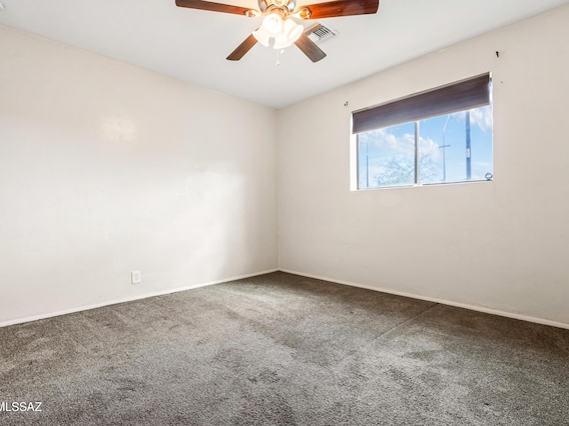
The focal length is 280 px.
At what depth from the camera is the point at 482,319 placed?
250 centimetres

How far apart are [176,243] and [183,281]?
493 millimetres

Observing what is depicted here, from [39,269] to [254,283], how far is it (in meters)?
2.29

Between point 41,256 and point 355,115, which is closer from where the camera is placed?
point 41,256

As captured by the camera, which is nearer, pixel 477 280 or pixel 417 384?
pixel 417 384

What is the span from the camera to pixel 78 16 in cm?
229

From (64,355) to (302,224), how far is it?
122 inches

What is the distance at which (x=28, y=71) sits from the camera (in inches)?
96.9

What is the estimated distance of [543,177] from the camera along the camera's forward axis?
240cm

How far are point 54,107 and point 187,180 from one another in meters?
1.47

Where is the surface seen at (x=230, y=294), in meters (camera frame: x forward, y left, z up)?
(3.29, 0.64, -0.97)

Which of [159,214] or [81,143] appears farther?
[159,214]

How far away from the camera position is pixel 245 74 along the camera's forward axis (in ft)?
10.9

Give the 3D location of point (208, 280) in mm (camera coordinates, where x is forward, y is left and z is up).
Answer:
(3741, 1024, -912)

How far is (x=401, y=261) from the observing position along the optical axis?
323 cm

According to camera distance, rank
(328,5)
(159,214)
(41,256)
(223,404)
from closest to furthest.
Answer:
(223,404) < (328,5) < (41,256) < (159,214)

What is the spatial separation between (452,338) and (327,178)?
7.86 feet

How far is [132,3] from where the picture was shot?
2153 millimetres

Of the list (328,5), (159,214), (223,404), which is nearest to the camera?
(223,404)

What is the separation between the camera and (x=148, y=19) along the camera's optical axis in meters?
2.33

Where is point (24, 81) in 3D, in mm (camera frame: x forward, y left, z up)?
(2441, 2337, 1184)

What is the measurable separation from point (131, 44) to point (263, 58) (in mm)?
1305

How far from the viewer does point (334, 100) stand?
12.6ft
